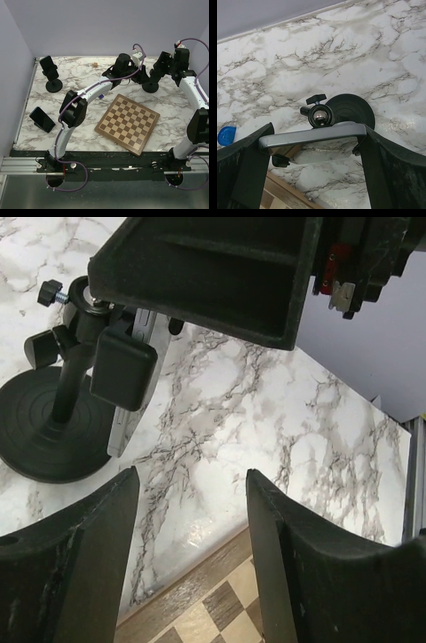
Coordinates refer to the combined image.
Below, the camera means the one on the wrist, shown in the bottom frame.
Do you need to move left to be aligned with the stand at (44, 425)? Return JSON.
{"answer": true}
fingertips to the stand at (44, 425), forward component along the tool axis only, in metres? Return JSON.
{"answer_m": 0.120}
